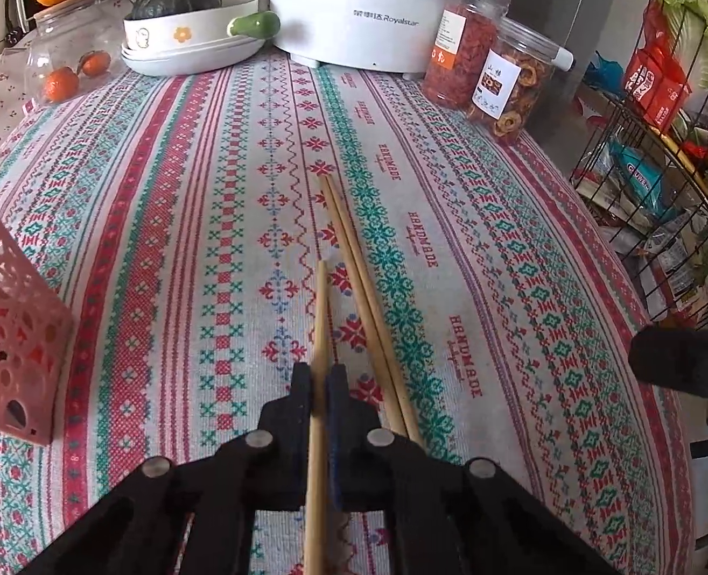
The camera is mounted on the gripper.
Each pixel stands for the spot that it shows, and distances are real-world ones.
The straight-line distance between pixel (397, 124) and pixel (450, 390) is 21 centimeters.
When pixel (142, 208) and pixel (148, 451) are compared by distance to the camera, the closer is pixel (148, 451).
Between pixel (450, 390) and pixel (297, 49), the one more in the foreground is pixel (450, 390).
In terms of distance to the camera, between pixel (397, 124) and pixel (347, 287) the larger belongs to pixel (397, 124).
